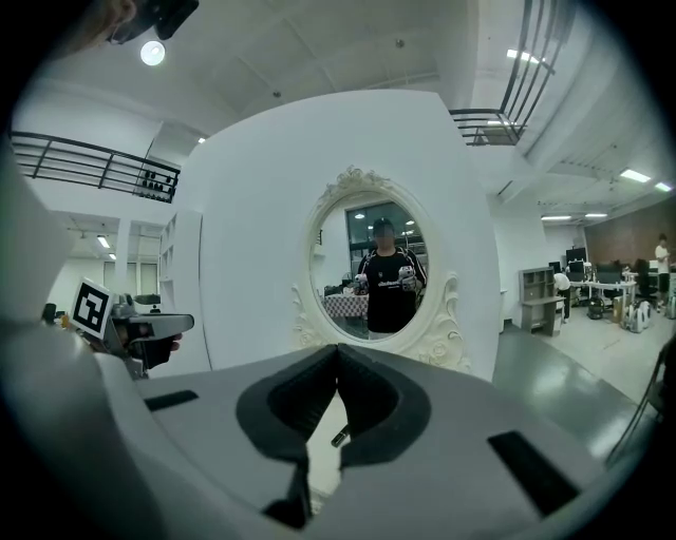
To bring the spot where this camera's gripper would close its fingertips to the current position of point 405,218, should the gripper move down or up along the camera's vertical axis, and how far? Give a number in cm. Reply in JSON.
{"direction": "up", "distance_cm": 22.5}

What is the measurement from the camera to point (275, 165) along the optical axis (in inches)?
30.72

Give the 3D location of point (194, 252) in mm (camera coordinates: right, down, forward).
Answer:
(-1337, -149, 1207)

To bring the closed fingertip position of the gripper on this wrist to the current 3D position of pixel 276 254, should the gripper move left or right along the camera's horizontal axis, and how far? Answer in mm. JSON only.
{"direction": "left", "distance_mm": 289}

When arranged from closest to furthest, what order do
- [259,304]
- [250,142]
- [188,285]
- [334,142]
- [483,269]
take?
1. [483,269]
2. [334,142]
3. [259,304]
4. [250,142]
5. [188,285]

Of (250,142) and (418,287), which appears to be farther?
(250,142)

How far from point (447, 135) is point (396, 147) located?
8.65 inches

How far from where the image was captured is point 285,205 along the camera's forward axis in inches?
28.50

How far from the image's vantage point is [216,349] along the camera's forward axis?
1.10 m

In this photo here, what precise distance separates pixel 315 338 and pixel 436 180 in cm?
75.2

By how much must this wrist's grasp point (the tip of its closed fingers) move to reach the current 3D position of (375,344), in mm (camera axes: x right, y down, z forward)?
(146, 222, 427)

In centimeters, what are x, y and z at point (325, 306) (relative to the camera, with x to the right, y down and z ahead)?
(-4.6, 15.9, 65.3)

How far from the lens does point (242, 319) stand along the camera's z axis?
900mm

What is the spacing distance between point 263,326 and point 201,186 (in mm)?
1797

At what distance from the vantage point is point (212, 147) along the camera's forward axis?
1.37 metres

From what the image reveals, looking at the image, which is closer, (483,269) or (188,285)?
(483,269)

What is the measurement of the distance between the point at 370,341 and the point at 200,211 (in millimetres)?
1924

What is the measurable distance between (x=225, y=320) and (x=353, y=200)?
45.92 inches

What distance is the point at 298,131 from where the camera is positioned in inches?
28.44

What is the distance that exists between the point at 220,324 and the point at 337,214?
119.7 cm

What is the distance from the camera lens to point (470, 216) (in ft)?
1.38

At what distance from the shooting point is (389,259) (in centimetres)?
55.4

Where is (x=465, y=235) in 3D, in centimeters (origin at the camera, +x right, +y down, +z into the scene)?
(41.1, -10.5, 42.4)

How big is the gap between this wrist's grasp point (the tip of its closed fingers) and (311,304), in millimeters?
538

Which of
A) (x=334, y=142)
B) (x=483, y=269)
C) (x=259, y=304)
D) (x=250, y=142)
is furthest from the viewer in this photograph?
(x=250, y=142)

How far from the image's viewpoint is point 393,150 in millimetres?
517

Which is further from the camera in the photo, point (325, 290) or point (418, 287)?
point (325, 290)
